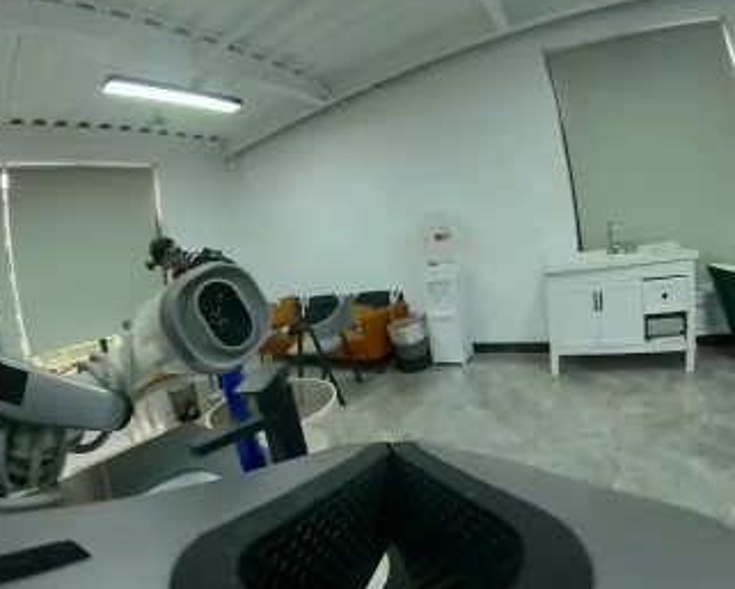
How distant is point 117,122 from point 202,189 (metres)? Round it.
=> Roughly 1.28 m.
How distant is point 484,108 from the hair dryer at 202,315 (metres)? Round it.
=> Roughly 2.99 m.
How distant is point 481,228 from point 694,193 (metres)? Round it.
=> Roughly 1.70 m.
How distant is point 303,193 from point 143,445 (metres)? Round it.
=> Roughly 3.40 m.
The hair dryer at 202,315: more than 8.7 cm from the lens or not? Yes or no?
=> yes
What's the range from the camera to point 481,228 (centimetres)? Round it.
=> Estimated at 274 cm.
